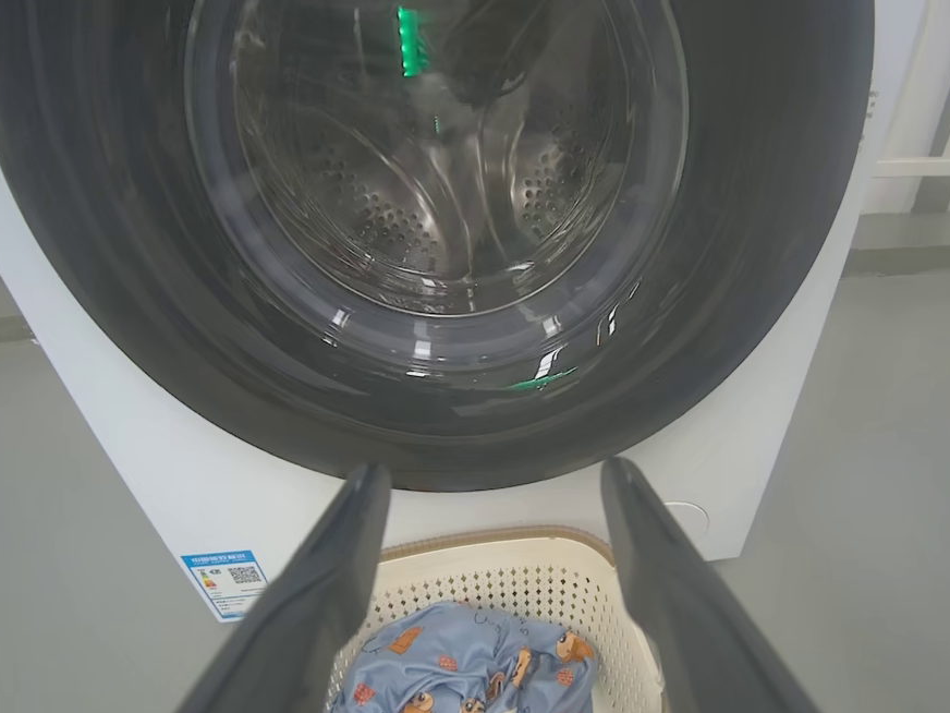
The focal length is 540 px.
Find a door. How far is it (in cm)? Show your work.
Position in the image: (86, 274)
Edge pixels: (40, 245), (817, 245)
Span in the image = 817 − 40 = 777 px
True span ≈ 46.9 cm
Distance from the camera = focal length × true span / span in the image = 540 × 46.9 / 777 = 32.6 cm
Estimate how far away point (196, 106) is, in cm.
30.4
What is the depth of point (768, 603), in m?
0.57
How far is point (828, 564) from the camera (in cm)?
61.1
